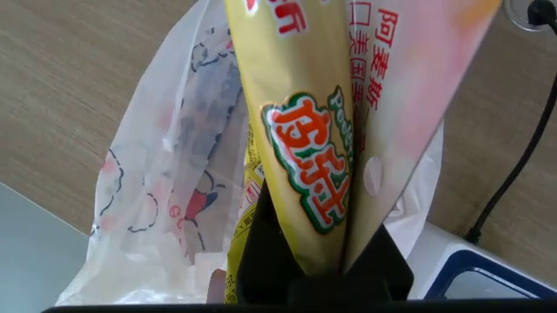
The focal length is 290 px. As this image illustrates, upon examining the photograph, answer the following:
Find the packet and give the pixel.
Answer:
(322, 130)

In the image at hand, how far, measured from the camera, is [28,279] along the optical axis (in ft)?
0.789

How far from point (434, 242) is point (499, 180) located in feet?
0.265

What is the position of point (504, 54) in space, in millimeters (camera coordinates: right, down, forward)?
(181, -80, 226)

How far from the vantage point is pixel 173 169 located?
22.5 centimetres

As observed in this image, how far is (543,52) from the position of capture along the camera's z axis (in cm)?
22.5

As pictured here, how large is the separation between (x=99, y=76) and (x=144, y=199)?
0.116 metres

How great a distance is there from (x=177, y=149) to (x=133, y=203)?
0.052 meters

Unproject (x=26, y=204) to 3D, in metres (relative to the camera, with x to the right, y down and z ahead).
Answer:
(-0.218, 0.045, 0.242)

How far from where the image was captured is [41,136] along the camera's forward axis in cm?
24.3

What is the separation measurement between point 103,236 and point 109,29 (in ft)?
0.565

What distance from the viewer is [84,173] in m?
0.240

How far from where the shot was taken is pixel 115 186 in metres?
0.205

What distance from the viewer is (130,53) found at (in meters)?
0.240

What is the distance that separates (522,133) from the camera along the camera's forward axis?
22.5cm

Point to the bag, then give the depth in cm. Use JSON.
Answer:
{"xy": [165, 174], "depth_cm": 22.2}
